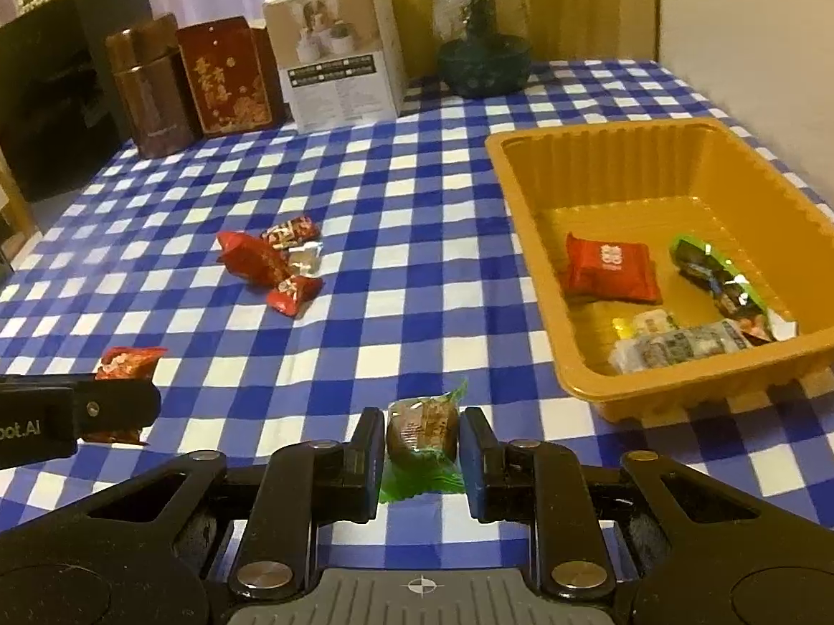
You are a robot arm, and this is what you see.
Edge to edge, the red packet spans 39 mm.
The depth of the orange tray is 416 mm.
The camera is separated from the red packet by 336 mm.
Looking through the camera, the green-wrapped sweet is about 131 mm away.
